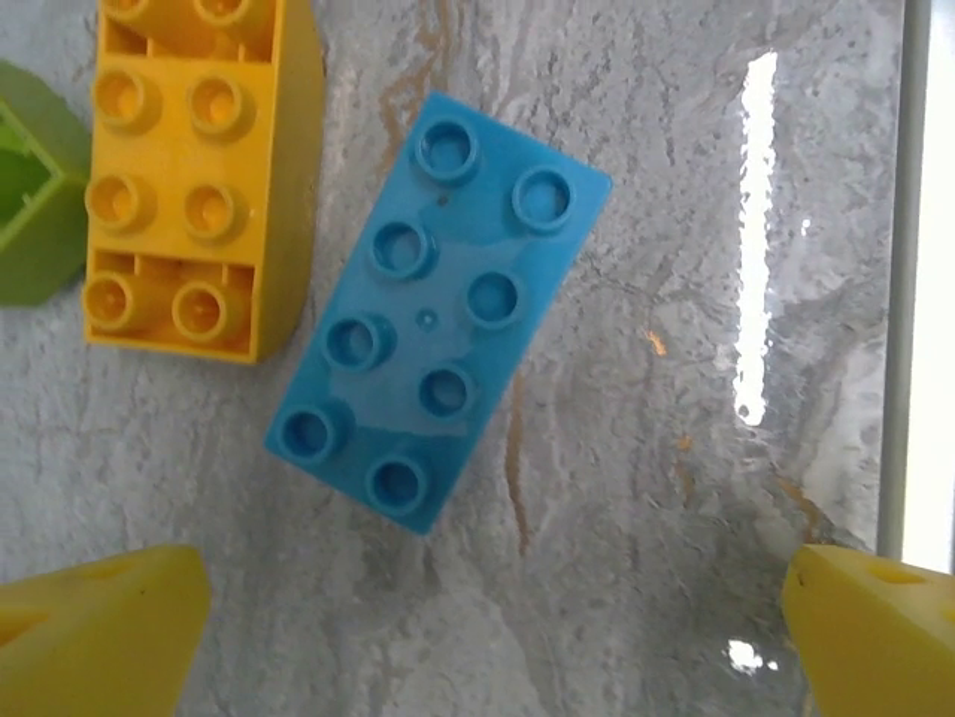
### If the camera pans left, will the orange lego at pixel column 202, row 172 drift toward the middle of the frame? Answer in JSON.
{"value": "yes"}

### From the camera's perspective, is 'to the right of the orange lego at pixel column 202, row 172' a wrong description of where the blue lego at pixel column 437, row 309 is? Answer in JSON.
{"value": "no"}

